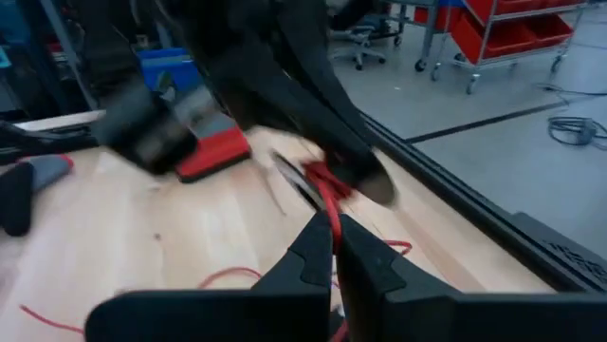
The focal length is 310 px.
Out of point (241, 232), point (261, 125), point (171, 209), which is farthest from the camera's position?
point (171, 209)

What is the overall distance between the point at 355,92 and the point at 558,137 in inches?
59.78

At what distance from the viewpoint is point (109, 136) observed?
138mm

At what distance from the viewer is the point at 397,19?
11.617 ft

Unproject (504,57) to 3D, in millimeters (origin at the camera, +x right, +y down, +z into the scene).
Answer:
(1717, -991, 2621)

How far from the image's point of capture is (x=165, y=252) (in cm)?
31.6

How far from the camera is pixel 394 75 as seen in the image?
10.258 ft

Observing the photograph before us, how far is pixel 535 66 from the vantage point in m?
3.105

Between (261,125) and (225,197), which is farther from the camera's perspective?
(225,197)

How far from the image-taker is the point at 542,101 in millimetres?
2429

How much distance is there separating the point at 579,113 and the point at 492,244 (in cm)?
266.5

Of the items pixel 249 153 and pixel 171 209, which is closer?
pixel 171 209

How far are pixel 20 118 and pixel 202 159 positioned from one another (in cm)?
240.4

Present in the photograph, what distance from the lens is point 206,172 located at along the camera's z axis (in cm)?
42.4

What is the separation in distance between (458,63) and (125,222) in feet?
10.611

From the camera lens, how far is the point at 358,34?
3.360 m

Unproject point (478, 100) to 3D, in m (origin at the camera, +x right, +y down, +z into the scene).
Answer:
(1.419, -0.591, 2.493)
